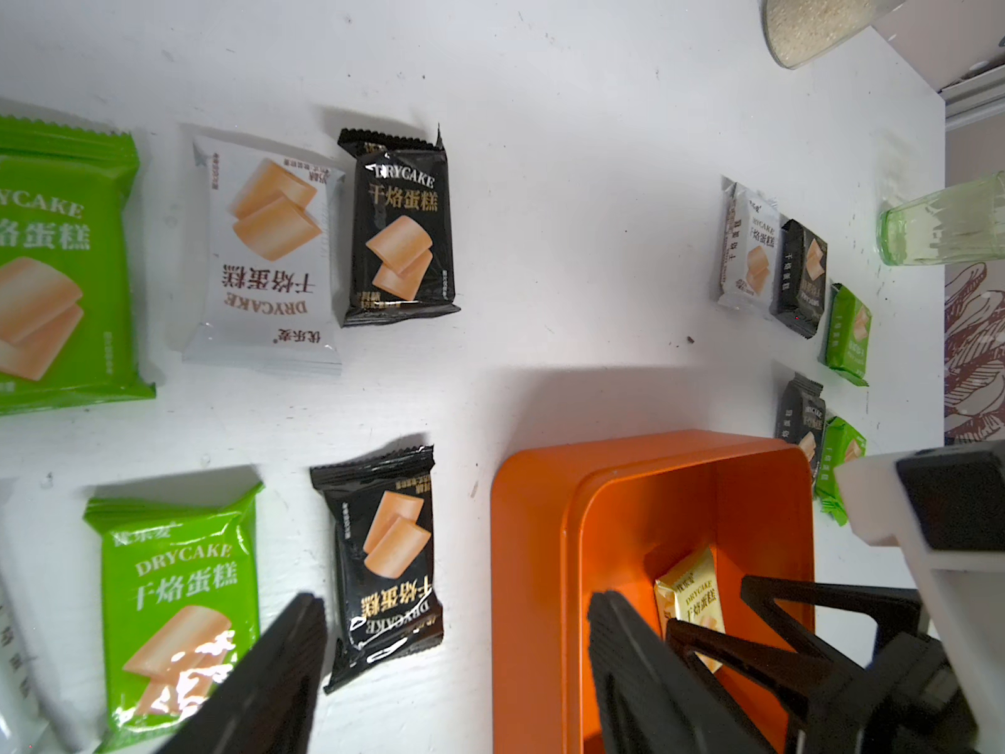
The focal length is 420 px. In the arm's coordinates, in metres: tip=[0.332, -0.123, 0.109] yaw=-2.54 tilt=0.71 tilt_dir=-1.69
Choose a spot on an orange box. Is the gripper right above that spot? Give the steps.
Orange box: pixel (611, 540)
Going straight down, the gripper lands at: (357, 513)
Error right in the picture ~ 0.151 m
Error up in the picture ~ -0.037 m
Picture right, in the arm's axes = (cos(yaw), sin(yaw)) = (cos(-2.54), sin(-2.54)) = (-0.824, -0.566)
Picture up, in the arm's axes = (-sin(yaw), cos(yaw)) = (0.566, -0.824)
Move = error right * picture right + error up * picture up = 0.151 * (-0.824, -0.566) + (-0.037) * (0.566, -0.824) = (-0.145, -0.055) m
New position = tip + move = (0.332, -0.123) + (-0.145, -0.055) = (0.187, -0.178) m
Distance to move = sqrt((-0.145)**2 + (-0.055)**2) = 0.155 m
Lined up (within 0.02 m)? 0.155 >= 0.02, so no
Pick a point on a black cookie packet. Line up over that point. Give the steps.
Black cookie packet: pixel (803, 249)
Going straight down, the gripper lands at: (357, 513)
Error right in the picture ~ 0.355 m
Error up in the picture ~ 0.149 m
Picture right, in the arm's axes = (cos(yaw), sin(yaw)) = (cos(-2.54), sin(-2.54)) = (-0.824, -0.566)
Picture up, in the arm's axes = (-sin(yaw), cos(yaw)) = (0.566, -0.824)
Move = error right * picture right + error up * picture up = 0.355 * (-0.824, -0.566) + 0.149 * (0.566, -0.824) = (-0.208, -0.324) m
New position = tip + move = (0.332, -0.123) + (-0.208, -0.324) = (0.124, -0.447) m
Distance to move = sqrt((-0.208)**2 + (-0.324)**2) = 0.385 m
Lined up before moving (within 0.02 m)? 0.385 >= 0.02, so no
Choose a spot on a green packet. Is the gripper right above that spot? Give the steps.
Green packet: pixel (24, 186)
Going straight down, the gripper lands at: (357, 513)
Error right in the picture ~ -0.099 m
Error up in the picture ~ 0.101 m
Picture right, in the arm's axes = (cos(yaw), sin(yaw)) = (cos(-2.54), sin(-2.54)) = (-0.824, -0.566)
Picture up, in the arm's axes = (-sin(yaw), cos(yaw)) = (0.566, -0.824)
Move = error right * picture right + error up * picture up = -0.099 * (-0.824, -0.566) + 0.101 * (0.566, -0.824) = (0.139, -0.027) m
New position = tip + move = (0.332, -0.123) + (0.139, -0.027) = (0.471, -0.150) m
Distance to move = sqrt(0.139**2 + (-0.027)**2) = 0.142 m
Lined up (within 0.02 m)? 0.142 >= 0.02, so no
